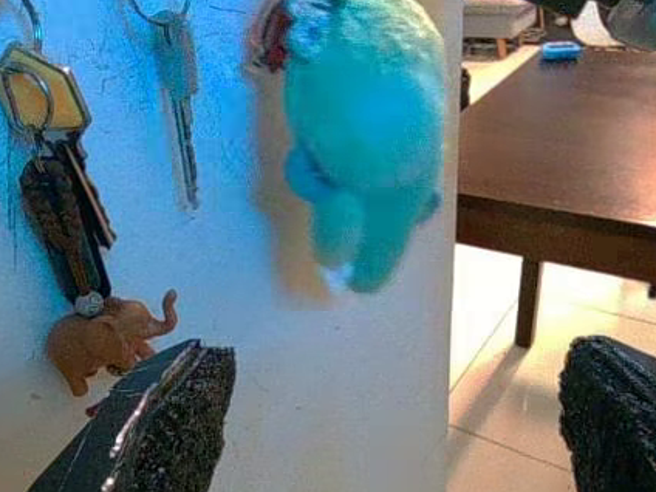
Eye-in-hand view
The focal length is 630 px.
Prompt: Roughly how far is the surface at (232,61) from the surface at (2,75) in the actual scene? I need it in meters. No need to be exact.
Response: 0.08 meters

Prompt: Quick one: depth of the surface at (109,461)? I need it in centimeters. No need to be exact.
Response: 7 centimeters

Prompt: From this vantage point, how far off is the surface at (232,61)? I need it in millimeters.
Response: 194 millimeters

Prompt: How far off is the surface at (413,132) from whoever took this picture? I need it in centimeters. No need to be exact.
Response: 19 centimeters

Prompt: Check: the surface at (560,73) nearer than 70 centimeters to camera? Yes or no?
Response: no

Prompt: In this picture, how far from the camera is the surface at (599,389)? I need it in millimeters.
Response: 96 millimeters

